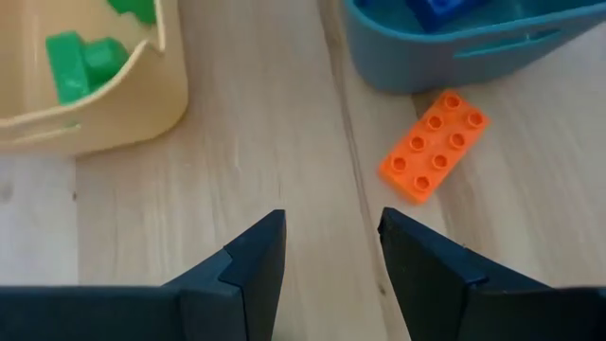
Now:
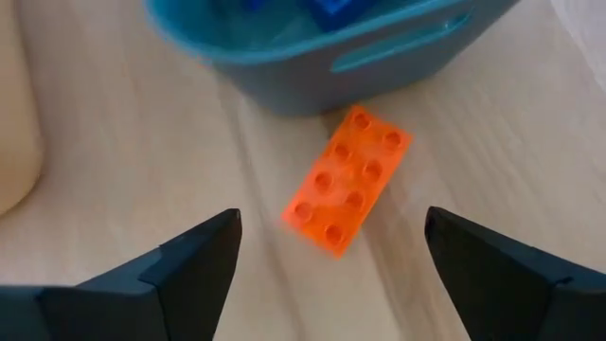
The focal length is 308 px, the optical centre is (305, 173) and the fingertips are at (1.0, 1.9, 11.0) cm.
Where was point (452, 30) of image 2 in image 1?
[537, 41]
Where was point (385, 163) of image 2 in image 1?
[468, 136]
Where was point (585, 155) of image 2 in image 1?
out of view
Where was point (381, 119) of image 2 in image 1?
[466, 103]
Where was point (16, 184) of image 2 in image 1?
[166, 117]
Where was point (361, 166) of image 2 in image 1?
[448, 136]
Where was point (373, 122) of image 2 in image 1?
[461, 104]
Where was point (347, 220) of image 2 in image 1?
[433, 174]
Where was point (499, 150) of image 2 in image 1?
[555, 140]
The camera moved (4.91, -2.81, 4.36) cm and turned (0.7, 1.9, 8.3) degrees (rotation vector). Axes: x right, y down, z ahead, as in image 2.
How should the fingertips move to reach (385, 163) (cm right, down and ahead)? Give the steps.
Same point in image 1: (468, 136)
Lens distortion: small
Corrected for the turn = (468, 136) rotated by (-0.7, -1.9, -8.3) degrees = (448, 118)
Parallax in x = 448 − 385 = 63 px
Pixels from centre = 448 − 305 = 143 px
Depth = (focal length × move right − pixels from centre × move ahead) ÷ parallax = (308 × 4.91 − 143 × 4.36) ÷ 63 = (1512.28 − 623.48) ÷ 63 = 888.8 ÷ 63 = 14.1 cm
Right of the camera = (x − centre x) × depth ÷ focal length = (385 − 305) × 14.1 ÷ 308 = 3.7 cm
Down from the camera = (y − centre y) × depth ÷ focal length = (163 − 173) × 14.1 ÷ 308 = -0.5 cm
Offset = (right, down, depth) − fingertips = (3.7, -0.5, 14.1) − (1.0, 1.9, 11.0) = (2.7, -2.4, 3.1) cm
Would closing now pinch that exact spot? no
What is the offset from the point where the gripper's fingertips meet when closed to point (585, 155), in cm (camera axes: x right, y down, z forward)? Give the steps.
Same point in image 1: out of view, so can't triangulate
Depth by eye ≈ 14.9 cm
Right of the camera ≈ 13.8 cm
Down from the camera ≈ -0.9 cm
Offset = (right, down, depth) − fingertips = (13.8, -0.9, 14.9) − (1.0, 1.9, 11.0) = (12.8, -2.8, 3.9) cm
Would closing now pinch that exact spot? no
